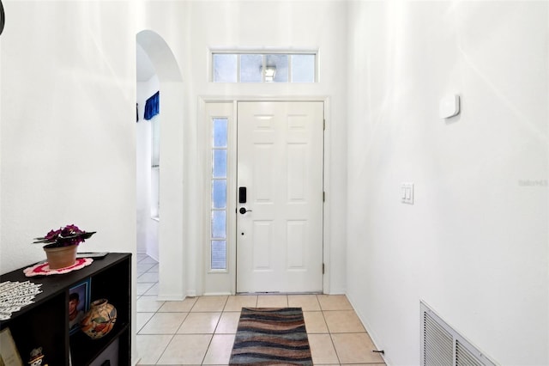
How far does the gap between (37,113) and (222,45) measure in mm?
2133

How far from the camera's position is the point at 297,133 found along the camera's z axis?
2.77 meters

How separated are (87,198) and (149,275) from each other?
7.86ft

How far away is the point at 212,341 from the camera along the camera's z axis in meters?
1.94

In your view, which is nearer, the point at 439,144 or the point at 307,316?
the point at 439,144

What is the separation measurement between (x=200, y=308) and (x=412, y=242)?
2039 millimetres

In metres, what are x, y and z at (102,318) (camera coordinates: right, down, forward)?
(-0.71, 0.56, 1.02)

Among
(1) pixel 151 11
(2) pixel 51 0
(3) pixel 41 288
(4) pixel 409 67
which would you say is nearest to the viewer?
(3) pixel 41 288

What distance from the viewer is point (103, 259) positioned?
1.12 m

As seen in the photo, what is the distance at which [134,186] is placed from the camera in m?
1.75

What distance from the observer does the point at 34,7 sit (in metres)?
1.03

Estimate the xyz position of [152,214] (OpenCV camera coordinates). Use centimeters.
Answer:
(-201, 52, 409)

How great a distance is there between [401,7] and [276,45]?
1478mm

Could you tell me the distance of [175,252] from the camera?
261 cm

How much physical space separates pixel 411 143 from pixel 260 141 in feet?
5.39

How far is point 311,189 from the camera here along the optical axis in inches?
109

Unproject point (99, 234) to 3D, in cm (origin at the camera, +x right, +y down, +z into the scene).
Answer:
(-100, 30, 143)

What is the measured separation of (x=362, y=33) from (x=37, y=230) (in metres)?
2.71

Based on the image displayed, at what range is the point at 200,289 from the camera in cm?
269

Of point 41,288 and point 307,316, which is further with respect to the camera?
point 307,316

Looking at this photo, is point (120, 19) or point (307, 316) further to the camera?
point (307, 316)

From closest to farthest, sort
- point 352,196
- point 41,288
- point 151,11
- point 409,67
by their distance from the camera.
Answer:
point 41,288 < point 409,67 < point 151,11 < point 352,196

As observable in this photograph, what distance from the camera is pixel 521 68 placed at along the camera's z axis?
0.78 m
